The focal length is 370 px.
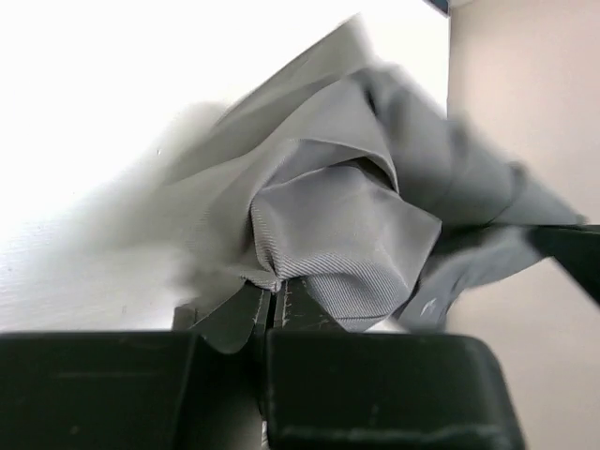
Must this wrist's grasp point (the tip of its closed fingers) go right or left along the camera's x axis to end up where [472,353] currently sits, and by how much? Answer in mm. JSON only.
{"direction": "right", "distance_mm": 22}

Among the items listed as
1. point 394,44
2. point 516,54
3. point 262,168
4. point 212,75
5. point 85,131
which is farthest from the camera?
point 516,54

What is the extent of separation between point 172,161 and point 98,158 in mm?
68

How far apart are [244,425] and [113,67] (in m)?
0.340

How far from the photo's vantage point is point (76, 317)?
314 millimetres

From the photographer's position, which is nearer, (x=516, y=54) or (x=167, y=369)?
(x=167, y=369)

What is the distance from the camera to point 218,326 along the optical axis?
0.082 metres

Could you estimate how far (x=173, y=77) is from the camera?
0.356 m

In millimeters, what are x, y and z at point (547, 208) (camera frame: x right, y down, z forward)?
(195, -15, 278)

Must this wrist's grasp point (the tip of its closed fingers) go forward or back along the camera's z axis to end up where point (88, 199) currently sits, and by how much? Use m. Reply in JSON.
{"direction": "forward", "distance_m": 0.164}

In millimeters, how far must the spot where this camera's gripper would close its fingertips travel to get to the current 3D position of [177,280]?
256

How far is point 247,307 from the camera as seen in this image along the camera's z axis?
0.311 ft

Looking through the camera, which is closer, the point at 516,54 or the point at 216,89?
the point at 216,89

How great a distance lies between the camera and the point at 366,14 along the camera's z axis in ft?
1.814

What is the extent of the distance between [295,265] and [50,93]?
0.279m

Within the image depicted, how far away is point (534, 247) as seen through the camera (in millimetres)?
296

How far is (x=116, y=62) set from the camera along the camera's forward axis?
0.320 metres

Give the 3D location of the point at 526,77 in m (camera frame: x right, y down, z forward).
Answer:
(0.441, -0.286, 0.688)

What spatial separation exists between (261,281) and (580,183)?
0.743m

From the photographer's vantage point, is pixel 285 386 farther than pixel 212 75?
No

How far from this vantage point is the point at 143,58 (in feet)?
1.100

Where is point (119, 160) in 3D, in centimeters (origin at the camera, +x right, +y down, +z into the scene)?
(-15.5, -6.1, 32.8)

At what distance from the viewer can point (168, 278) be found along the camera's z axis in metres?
0.369

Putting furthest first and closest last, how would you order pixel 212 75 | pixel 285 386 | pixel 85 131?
pixel 212 75
pixel 85 131
pixel 285 386

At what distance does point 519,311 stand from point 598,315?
0.123 meters

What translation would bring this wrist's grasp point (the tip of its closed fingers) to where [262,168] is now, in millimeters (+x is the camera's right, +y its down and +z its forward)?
(-7, -41, 1)

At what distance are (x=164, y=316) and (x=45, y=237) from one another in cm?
13.1
